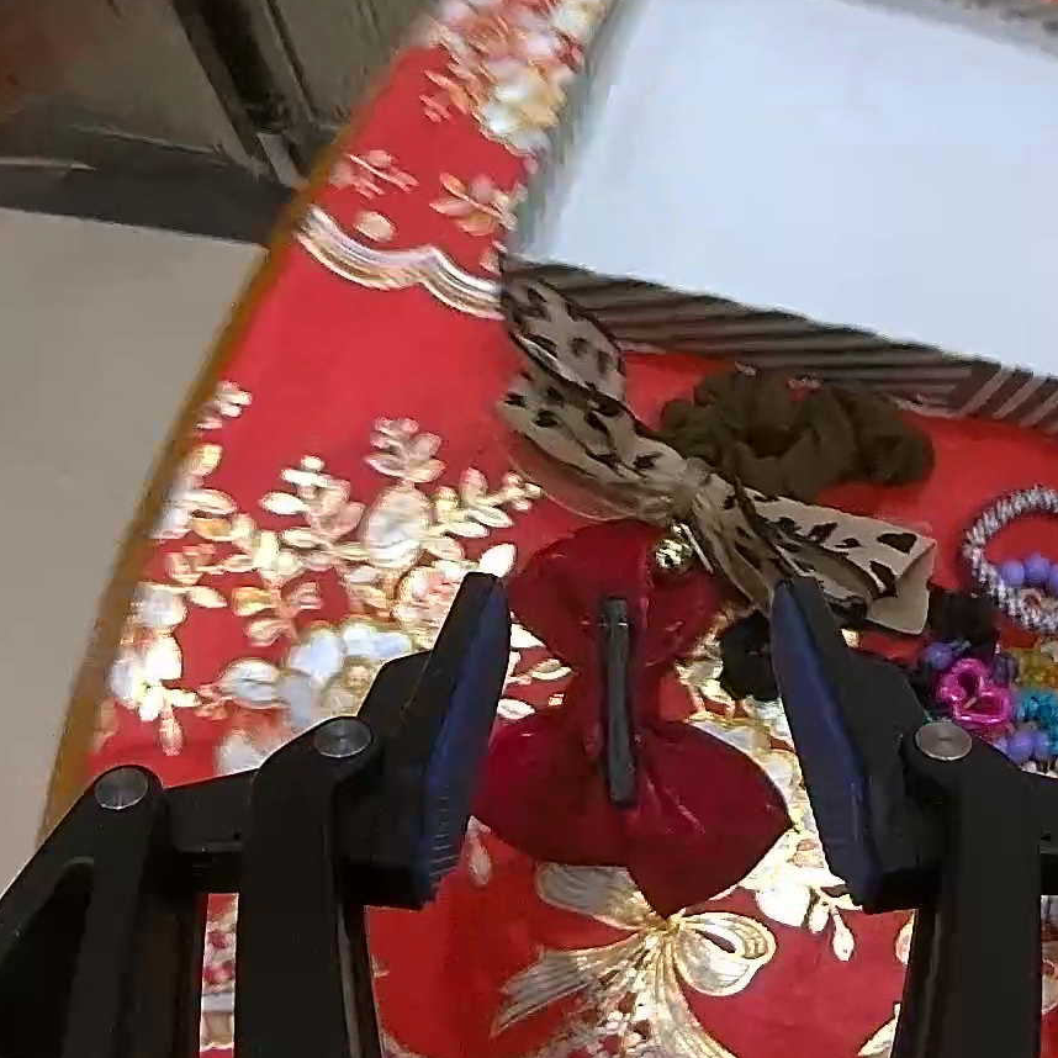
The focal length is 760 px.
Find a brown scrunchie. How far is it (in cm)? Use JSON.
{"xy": [786, 443], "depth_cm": 20.2}
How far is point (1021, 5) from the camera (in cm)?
30.0
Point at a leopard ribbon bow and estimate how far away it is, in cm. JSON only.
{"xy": [567, 398], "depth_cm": 20.3}
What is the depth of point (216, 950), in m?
0.161
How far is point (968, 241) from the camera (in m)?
0.266
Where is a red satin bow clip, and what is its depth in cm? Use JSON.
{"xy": [697, 821], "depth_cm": 17.3}
